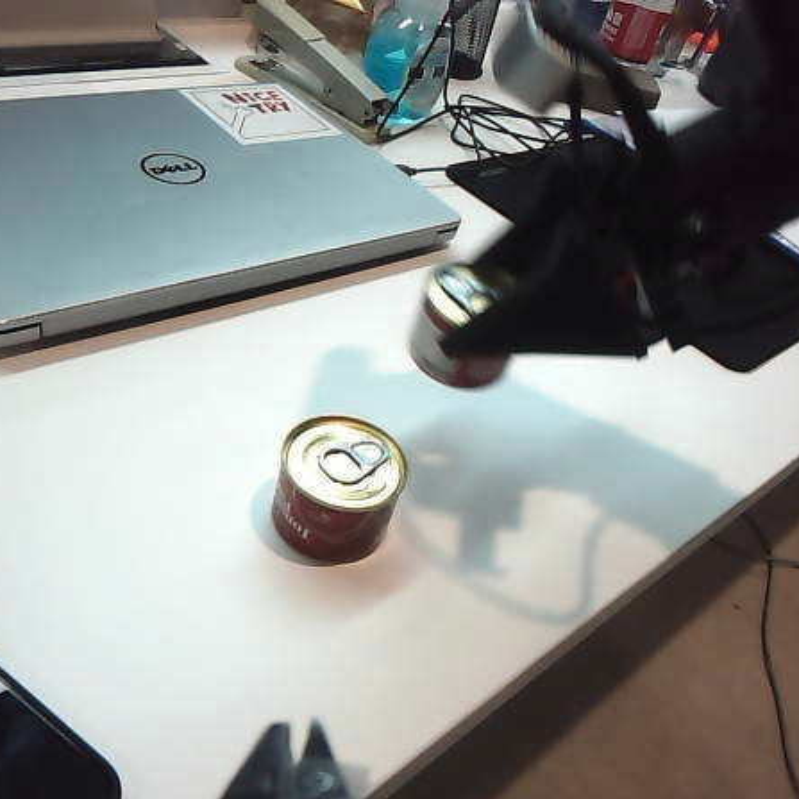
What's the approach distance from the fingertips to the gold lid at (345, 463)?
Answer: That'd be 226 millimeters.
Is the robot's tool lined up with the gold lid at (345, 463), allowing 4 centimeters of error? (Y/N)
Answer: N
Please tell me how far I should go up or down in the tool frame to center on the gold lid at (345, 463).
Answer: Go 98 millimeters down.
